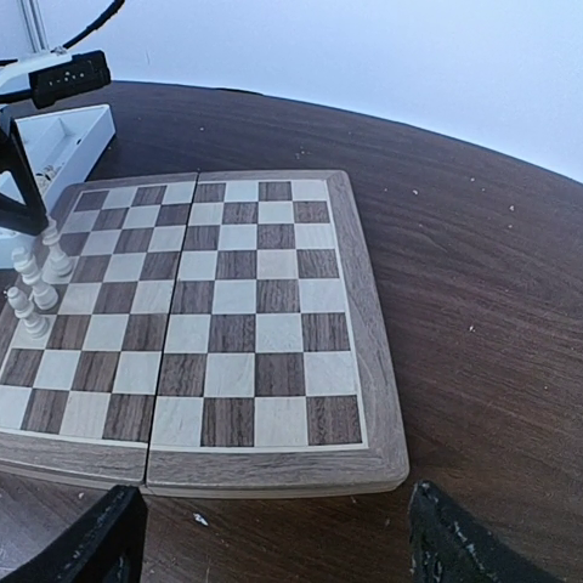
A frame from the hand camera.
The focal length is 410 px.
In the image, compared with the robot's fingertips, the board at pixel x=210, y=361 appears higher.
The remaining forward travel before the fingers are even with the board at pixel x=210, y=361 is 14.7 cm.
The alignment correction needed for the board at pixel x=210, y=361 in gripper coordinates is 3.7 cm left and 5.4 cm down.
